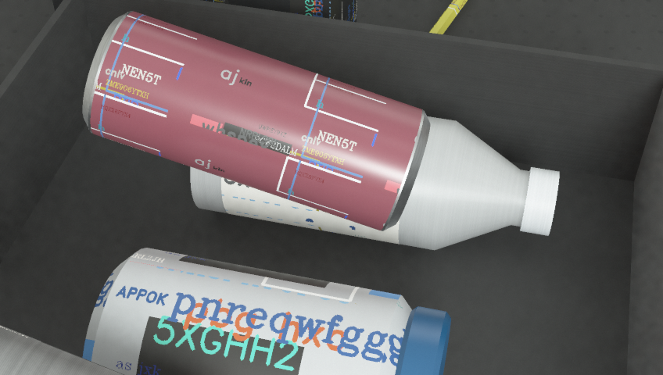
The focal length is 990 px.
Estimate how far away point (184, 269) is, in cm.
37.5
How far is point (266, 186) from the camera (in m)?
0.397
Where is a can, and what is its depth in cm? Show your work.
Position in the image: (255, 120)
Edge pixels: (92, 65), (416, 175)
Apparent size = √((416 - 92)² + (175 - 65)²) = 342 px
Actual size ≈ 13.3 cm
Distance from the camera = focal length · actual size / apparent size = 990 · 13.3 / 342 = 38.5 cm
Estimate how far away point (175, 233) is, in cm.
48.4
